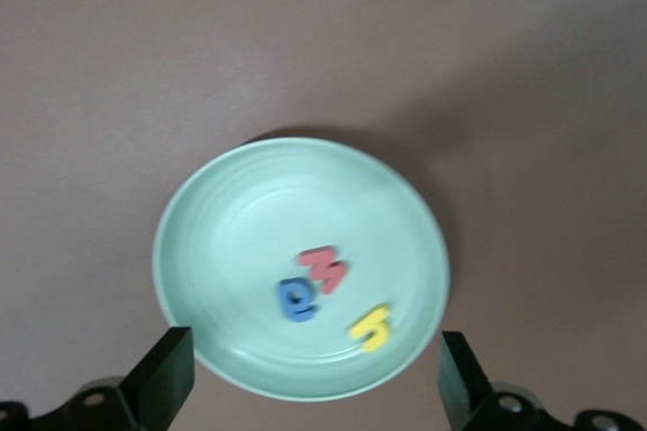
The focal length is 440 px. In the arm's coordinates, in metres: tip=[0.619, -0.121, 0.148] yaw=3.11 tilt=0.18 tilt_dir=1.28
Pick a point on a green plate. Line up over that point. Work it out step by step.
Green plate: at (275, 200)
Where the gripper would land: (340, 220)
Error right in the image ≈ -0.045 m
Error up in the image ≈ 0.015 m
Image right, in the arm's axes = (cos(yaw), sin(yaw)) = (cos(3.11), sin(3.11)) = (-1.000, 0.032)
Image up, in the arm's axes = (-sin(yaw), cos(yaw)) = (-0.032, -1.000)
Move = error right × image right + error up × image up = -0.045 × (-1.000, 0.032) + 0.015 × (-0.032, -1.000) = (0.045, -0.016) m
New position = tip + move = (0.619, -0.121) + (0.045, -0.016) = (0.664, -0.137) m
Length of the move = √(0.045² + (-0.016)²) = 0.048 m
Lined up before moving (within 0.02 m)? 0.048 ≥ 0.02, so no
